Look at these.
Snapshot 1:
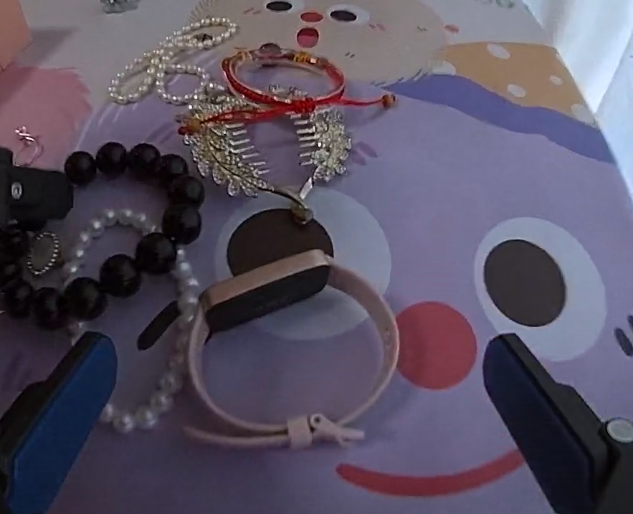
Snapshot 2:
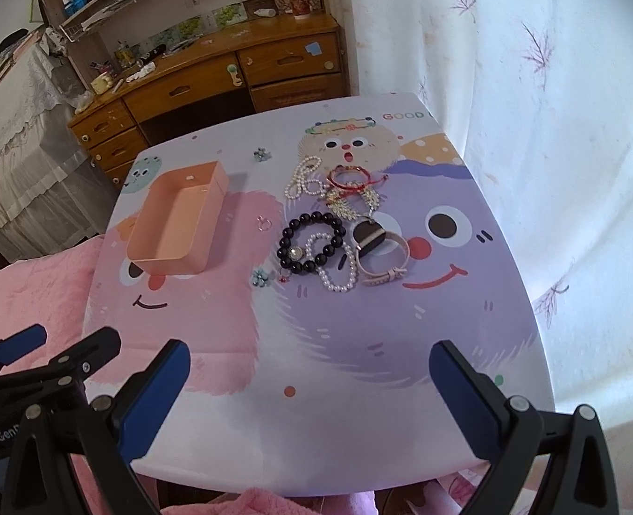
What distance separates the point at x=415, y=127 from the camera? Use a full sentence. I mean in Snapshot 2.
The range from the camera to the point at x=415, y=127 is 18.3 inches.
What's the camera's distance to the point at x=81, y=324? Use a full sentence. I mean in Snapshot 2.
In camera coordinates, the point at x=81, y=324 has a depth of 20.9 inches.
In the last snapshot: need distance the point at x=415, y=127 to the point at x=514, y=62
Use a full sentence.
The Euclidean distance from the point at x=415, y=127 to the point at x=514, y=62 measures 10.9 inches.
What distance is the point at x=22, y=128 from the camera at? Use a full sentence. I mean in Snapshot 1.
The point at x=22, y=128 sits 7.6 inches from the camera.
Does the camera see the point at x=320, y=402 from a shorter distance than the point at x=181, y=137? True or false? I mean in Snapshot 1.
true
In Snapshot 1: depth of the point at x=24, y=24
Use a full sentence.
The point at x=24, y=24 appears at a camera distance of 8.8 inches.
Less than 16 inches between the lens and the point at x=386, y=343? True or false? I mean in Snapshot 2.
true
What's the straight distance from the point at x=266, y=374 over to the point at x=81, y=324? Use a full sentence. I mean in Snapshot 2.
The point at x=266, y=374 and the point at x=81, y=324 sit about 23.5 inches from each other.
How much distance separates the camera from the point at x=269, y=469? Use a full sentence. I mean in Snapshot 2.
Relative to the camera, the point at x=269, y=469 sits at a depth of 9.3 inches.
